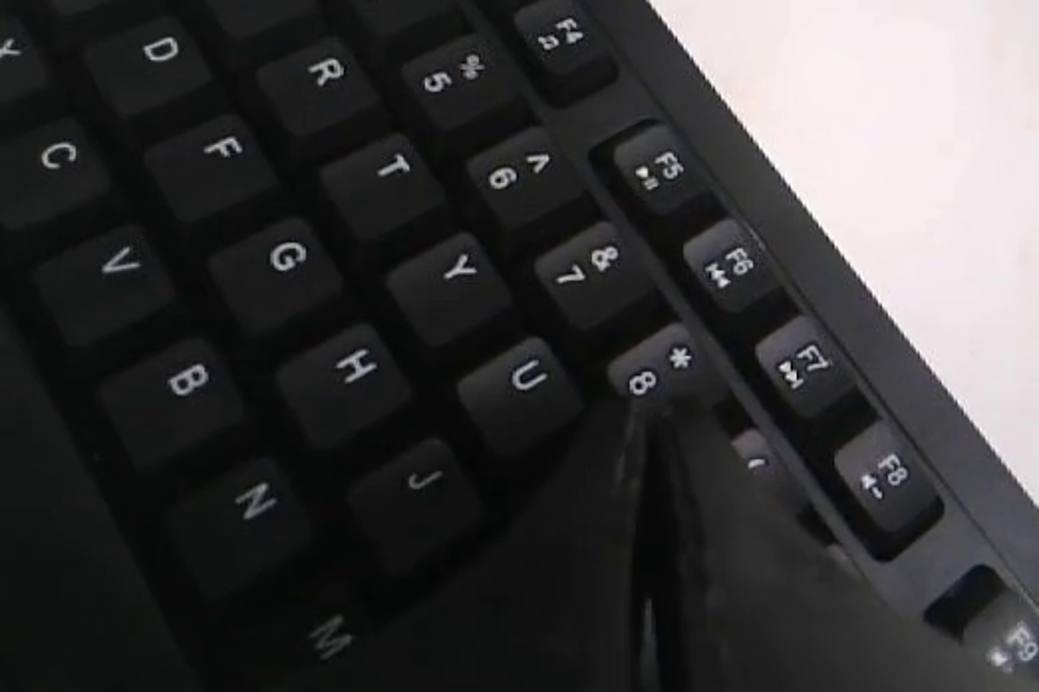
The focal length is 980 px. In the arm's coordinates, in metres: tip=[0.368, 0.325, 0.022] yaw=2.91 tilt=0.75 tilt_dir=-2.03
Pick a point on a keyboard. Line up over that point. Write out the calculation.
Keyboard: pixel (372, 183)
Going straight down, the gripper lands at: (619, 530)
Gap right in the picture ≈ -0.038 m
Gap up in the picture ≈ 0.049 m
Picture right, in the arm's axes = (cos(yaw), sin(yaw)) = (cos(2.91), sin(2.91)) = (-0.973, 0.230)
Picture up, in the arm's axes = (-sin(yaw), cos(yaw)) = (-0.230, -0.973)
Move = gap right × picture right + gap up × picture up = -0.038 × (-0.973, 0.230) + 0.049 × (-0.230, -0.973) = (0.026, -0.056) m
New position = tip + move = (0.368, 0.325) + (0.026, -0.056) = (0.394, 0.269) m
Distance to move = √(0.026² + (-0.056)²) = 0.062 m
Lined up before the move (within 0.02 m)? 0.062 ≥ 0.02, so no
